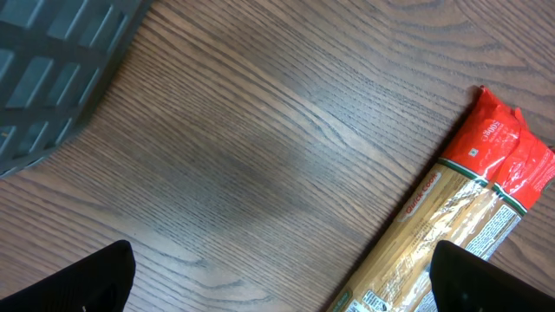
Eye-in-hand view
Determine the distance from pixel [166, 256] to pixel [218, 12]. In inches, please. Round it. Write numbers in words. eight inches
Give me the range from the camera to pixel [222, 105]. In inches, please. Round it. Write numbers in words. nine inches
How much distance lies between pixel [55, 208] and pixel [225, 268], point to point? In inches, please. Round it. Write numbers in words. six inches
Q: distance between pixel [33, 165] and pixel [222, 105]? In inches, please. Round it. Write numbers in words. six inches
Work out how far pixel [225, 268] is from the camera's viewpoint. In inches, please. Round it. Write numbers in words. ten inches
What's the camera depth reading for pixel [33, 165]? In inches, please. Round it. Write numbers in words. nine inches
